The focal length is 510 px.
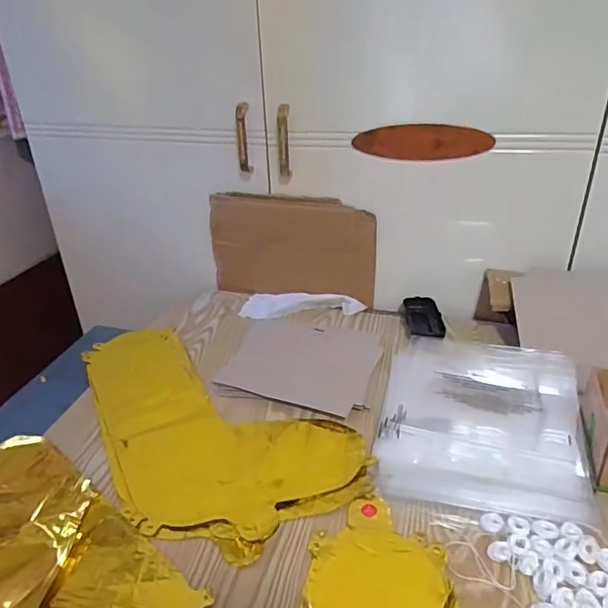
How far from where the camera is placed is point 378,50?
2.527 feet

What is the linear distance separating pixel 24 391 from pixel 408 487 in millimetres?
540

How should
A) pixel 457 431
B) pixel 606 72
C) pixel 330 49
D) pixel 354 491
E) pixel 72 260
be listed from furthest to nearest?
1. pixel 72 260
2. pixel 330 49
3. pixel 606 72
4. pixel 457 431
5. pixel 354 491

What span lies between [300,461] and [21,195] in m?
0.991

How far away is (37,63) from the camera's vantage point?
0.997 m

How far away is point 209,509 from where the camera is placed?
515mm

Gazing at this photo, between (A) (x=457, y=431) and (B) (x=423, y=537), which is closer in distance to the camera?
(B) (x=423, y=537)

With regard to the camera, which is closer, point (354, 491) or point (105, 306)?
point (354, 491)

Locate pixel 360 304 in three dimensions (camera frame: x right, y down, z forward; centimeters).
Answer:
(9.5, 0.1, 85.5)

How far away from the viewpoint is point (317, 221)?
32.27 inches

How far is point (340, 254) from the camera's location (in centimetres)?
83.7

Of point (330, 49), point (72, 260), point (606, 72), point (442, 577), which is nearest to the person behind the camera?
point (442, 577)

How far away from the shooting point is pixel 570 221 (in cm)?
75.1

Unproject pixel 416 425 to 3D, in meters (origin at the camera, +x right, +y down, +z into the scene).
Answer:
(0.132, 0.142, 0.597)

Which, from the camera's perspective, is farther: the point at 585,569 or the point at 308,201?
the point at 308,201

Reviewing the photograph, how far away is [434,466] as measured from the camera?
0.549 meters

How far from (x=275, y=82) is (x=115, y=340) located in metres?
0.460

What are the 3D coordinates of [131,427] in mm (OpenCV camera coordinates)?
(-210, 150, 621)

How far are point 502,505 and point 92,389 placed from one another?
0.515 metres

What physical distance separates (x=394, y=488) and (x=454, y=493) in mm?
61

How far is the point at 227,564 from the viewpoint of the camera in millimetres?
462

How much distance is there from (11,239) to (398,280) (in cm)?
89.8

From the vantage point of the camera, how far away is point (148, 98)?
1.188 meters
